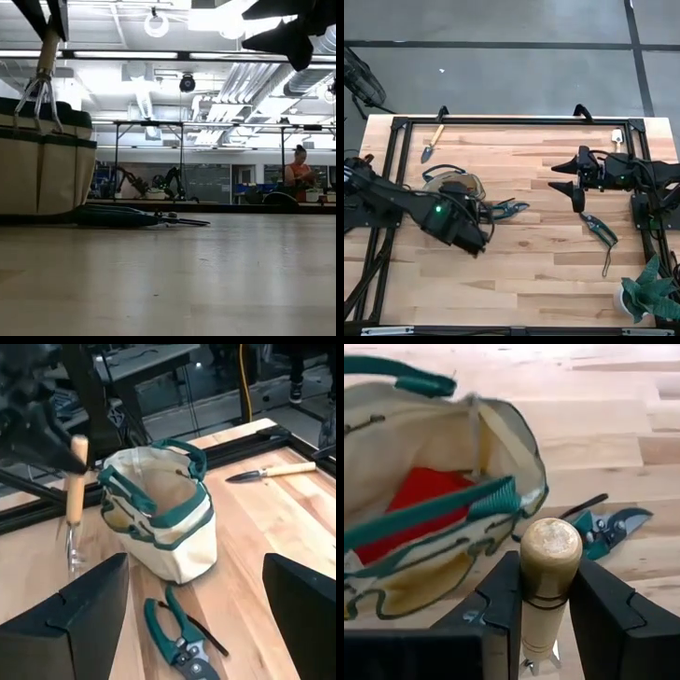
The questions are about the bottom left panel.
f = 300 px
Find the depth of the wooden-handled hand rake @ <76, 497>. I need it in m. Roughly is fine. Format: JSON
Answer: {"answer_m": 0.32}
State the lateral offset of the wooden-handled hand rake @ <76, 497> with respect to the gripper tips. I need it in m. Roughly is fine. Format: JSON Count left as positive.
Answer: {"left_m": 0.11}
